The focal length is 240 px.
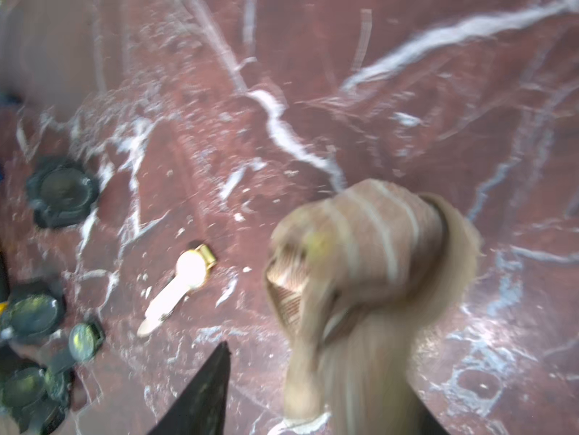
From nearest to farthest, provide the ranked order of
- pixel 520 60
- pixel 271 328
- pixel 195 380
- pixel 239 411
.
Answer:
pixel 195 380 < pixel 520 60 < pixel 271 328 < pixel 239 411

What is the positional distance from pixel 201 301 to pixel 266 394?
0.092 metres

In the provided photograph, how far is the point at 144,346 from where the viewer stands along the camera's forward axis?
26.3 centimetres

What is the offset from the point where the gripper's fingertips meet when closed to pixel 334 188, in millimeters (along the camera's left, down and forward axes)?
(-28, -68, 71)

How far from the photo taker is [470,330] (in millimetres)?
142

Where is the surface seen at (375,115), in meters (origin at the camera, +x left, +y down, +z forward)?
(-0.055, -0.061, 0.153)

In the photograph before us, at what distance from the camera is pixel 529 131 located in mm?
124

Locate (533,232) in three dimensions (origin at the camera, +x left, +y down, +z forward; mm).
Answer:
(-130, 8, 127)

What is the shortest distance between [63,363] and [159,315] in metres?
0.178

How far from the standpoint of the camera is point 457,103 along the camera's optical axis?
0.444 feet

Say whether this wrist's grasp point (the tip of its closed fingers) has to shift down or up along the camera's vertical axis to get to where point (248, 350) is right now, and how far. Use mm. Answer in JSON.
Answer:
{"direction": "down", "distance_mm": 55}

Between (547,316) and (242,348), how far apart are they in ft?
0.668

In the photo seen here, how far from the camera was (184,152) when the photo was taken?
0.718 ft

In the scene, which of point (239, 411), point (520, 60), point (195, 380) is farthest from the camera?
point (239, 411)

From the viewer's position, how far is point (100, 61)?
25.3 centimetres

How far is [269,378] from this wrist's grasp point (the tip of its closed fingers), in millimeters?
131

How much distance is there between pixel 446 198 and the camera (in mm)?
142

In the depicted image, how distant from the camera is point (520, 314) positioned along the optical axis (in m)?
0.132

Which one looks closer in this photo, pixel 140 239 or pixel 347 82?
pixel 347 82

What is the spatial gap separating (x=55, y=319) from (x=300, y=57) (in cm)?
39.4

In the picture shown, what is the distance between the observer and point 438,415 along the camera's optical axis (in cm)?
15.3

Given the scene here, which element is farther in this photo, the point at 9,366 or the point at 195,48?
the point at 9,366

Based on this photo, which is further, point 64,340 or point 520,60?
point 64,340

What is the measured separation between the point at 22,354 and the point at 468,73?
0.611 metres

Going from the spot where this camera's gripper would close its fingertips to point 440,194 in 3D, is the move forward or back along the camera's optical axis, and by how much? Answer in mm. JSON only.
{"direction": "forward", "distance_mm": 47}

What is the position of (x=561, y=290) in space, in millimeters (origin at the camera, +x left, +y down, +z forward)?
(-142, 36, 124)

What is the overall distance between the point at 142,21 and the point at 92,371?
36.9cm
